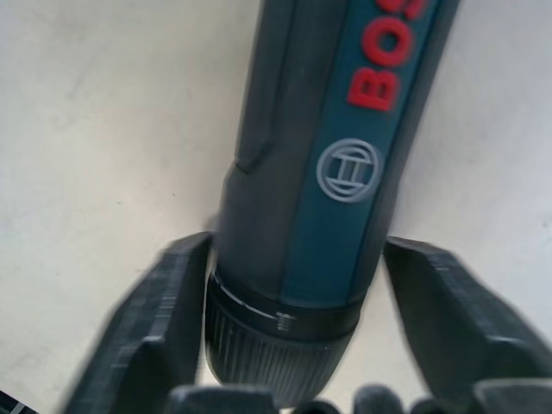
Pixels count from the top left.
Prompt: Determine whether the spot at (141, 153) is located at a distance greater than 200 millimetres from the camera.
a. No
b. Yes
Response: a

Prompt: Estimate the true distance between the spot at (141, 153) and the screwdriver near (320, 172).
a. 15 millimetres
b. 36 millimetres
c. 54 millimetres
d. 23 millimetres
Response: c

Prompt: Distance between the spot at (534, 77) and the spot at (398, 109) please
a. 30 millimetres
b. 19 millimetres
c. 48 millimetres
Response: c

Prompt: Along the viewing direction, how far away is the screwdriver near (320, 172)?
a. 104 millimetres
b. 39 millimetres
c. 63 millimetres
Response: c

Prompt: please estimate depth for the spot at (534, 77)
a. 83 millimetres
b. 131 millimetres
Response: a

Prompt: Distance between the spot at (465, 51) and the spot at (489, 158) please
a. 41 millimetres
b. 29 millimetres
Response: b

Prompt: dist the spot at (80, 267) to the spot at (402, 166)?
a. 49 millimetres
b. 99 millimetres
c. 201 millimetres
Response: b

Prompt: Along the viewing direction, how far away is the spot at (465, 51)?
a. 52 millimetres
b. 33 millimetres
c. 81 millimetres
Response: c

